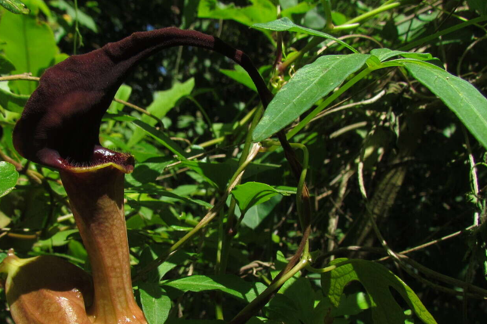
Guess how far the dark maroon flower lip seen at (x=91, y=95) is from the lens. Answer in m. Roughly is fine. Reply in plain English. Relative to the camera, the dark maroon flower lip seen at (x=91, y=95) sits at a depth of 0.19 m.
